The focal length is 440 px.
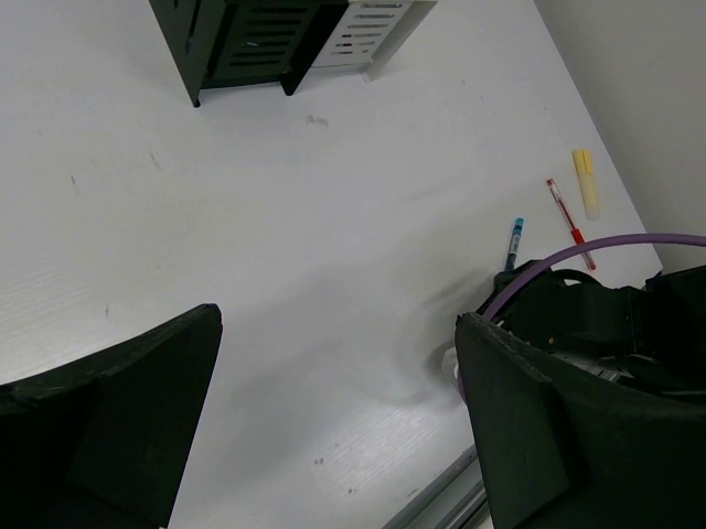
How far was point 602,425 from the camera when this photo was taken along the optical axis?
0.199ft

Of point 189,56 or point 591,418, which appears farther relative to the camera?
point 189,56

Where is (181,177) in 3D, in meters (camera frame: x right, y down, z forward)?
(-0.150, -0.079, 0.378)

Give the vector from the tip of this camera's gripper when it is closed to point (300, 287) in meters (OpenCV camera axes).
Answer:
(-0.043, 0.001, 0.258)

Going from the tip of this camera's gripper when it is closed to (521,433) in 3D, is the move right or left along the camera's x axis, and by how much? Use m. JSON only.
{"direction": "right", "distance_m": 0.041}

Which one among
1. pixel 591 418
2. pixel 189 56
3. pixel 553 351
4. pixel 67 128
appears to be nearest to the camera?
pixel 591 418

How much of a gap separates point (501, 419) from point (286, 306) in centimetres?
30.9

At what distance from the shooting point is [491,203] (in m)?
0.571

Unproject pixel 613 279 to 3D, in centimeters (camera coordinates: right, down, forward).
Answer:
(40.7, 1.7, 67.1)

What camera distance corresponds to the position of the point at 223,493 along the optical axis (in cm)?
33.2

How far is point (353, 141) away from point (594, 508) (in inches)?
17.87

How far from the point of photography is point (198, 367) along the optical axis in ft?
0.426

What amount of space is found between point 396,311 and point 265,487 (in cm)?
20.6

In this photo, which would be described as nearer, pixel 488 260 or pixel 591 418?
pixel 591 418

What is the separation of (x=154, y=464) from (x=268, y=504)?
0.930ft

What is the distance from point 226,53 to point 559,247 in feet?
1.654

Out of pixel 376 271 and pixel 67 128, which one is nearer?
pixel 67 128

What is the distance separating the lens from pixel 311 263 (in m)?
0.419

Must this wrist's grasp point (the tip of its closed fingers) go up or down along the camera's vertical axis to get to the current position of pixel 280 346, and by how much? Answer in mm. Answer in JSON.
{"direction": "down", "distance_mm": 53}

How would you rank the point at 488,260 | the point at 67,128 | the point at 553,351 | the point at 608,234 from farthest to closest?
the point at 608,234 > the point at 488,260 > the point at 67,128 > the point at 553,351

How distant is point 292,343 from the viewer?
0.390m

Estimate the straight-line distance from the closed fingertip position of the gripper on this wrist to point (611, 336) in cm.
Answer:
23.2

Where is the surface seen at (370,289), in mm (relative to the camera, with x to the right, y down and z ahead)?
(17, 21, 445)

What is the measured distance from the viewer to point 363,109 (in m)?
0.502

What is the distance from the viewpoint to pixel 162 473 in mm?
108

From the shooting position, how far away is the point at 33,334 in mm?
299

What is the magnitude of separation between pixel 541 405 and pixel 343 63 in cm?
46.1
